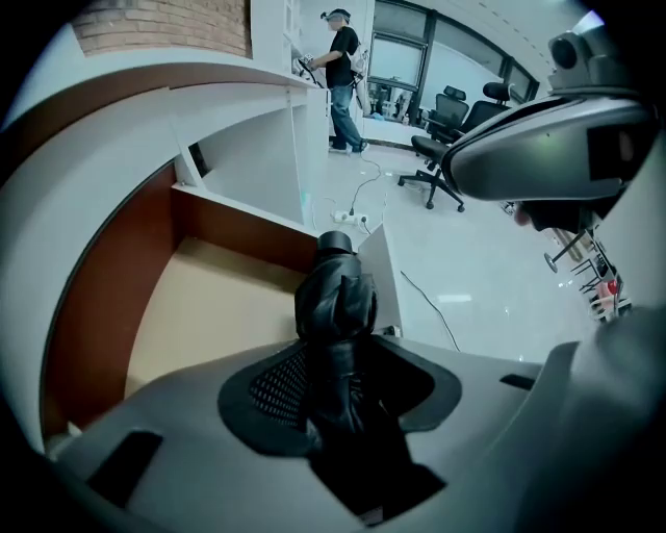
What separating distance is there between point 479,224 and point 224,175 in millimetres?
1919

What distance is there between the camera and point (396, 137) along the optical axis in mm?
2138

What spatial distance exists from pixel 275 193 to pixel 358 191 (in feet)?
2.60

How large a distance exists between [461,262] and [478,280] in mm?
156

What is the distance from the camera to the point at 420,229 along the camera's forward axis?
101.7 centimetres

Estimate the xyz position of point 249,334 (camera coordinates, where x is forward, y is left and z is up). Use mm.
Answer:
(192, 118, -99)

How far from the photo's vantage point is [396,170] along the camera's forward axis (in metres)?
1.61

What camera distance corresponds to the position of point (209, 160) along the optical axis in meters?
0.53

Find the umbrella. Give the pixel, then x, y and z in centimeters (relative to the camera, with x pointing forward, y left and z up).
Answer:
(335, 303), at (9.7, -0.1, -2.5)

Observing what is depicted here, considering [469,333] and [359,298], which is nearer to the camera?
[359,298]

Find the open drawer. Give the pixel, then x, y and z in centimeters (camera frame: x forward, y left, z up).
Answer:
(209, 303), at (18.4, 17.4, -5.6)

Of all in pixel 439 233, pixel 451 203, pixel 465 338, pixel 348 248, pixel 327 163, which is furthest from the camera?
pixel 327 163

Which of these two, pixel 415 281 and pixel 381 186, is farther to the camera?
pixel 381 186

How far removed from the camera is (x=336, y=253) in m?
0.14

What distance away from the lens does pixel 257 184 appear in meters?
0.66

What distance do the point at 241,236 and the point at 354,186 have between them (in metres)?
1.29

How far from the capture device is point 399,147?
2.21 meters

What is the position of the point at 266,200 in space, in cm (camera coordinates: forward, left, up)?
(72.7, 33.8, 31.7)

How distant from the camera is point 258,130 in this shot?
0.46 metres
